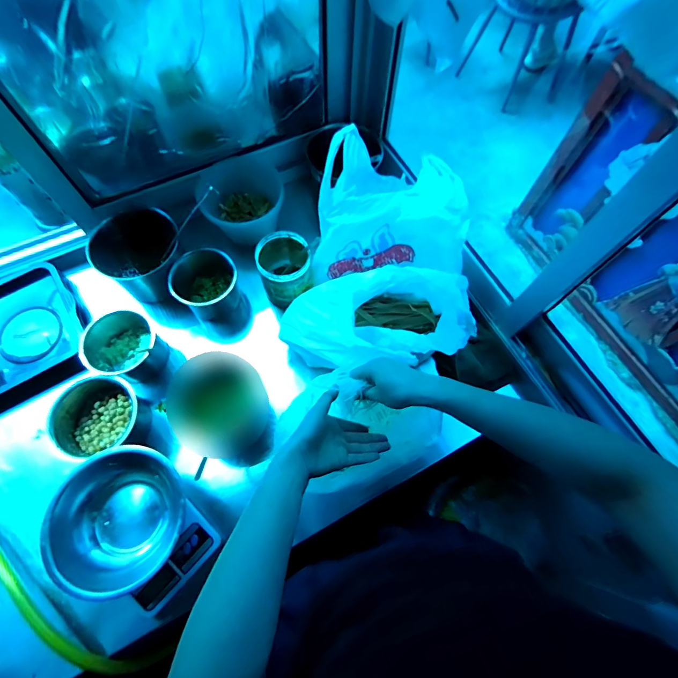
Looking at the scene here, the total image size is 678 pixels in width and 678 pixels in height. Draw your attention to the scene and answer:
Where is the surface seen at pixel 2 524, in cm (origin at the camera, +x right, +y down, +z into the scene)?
(-52.4, 29.0, 57.6)

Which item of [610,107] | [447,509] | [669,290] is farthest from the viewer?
[669,290]

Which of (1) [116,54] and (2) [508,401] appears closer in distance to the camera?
(2) [508,401]

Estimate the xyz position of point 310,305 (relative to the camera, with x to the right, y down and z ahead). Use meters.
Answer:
(-0.046, -0.055, 0.602)

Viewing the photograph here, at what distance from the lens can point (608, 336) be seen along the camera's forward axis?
4.936 feet

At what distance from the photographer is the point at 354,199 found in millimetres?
569

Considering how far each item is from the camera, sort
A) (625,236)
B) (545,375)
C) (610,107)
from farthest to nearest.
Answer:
(610,107) > (545,375) > (625,236)

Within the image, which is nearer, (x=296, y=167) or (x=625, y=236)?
(x=625, y=236)

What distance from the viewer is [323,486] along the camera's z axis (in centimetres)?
53.5

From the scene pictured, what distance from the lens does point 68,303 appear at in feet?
2.269

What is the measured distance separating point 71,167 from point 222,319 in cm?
36.0

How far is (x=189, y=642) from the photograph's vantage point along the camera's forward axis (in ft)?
0.912

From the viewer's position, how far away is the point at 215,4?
0.767 metres

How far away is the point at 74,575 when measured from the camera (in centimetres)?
49.3

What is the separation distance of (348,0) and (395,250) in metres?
0.413

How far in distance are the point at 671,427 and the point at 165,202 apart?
1.842 m

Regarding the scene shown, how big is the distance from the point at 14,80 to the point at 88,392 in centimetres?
85.1

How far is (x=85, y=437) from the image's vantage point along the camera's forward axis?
602 mm

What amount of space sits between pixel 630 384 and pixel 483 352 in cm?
121.1

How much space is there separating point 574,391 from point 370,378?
0.394 m

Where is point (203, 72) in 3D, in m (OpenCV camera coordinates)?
(-0.313, -0.614, 0.850)

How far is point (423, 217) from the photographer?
0.555m

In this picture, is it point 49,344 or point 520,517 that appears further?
point 520,517
